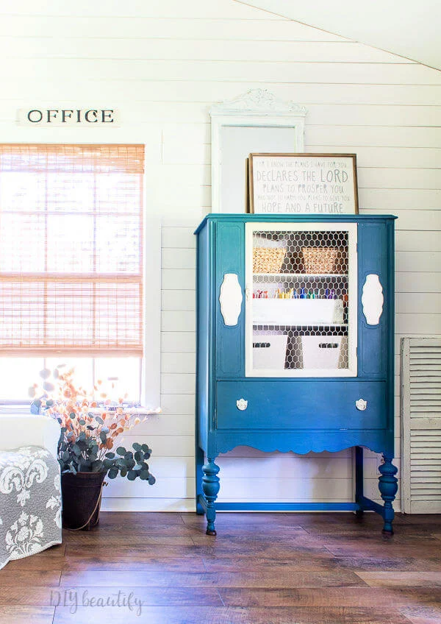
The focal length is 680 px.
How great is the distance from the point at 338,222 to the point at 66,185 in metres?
1.61

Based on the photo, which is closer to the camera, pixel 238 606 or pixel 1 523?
pixel 238 606

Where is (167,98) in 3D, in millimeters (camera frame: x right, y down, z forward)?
(-315, -1263, 4023)

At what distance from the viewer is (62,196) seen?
13.1ft

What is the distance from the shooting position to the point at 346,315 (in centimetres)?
353

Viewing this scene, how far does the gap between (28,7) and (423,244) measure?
2.72 meters

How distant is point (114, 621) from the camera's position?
7.72 ft

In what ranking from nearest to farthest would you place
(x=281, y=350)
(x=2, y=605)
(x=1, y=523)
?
(x=2, y=605) < (x=1, y=523) < (x=281, y=350)

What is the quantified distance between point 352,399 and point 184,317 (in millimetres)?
1107

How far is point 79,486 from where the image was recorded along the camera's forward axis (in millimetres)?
3498

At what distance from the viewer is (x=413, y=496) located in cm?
400

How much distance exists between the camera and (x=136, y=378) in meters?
4.07

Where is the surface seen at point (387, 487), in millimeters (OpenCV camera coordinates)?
(867, 909, 3525)

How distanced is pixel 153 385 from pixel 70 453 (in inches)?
25.8

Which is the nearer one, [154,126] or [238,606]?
[238,606]

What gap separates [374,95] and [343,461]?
2196 millimetres

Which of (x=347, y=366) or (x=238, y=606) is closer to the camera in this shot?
(x=238, y=606)

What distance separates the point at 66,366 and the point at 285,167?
67.5 inches

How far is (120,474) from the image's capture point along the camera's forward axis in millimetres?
3748

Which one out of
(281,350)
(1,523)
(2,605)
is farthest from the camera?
(281,350)

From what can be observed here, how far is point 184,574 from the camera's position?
2818 millimetres

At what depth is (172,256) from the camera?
13.1ft

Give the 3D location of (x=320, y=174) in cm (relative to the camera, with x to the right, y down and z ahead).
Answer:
(57, -78, 387)
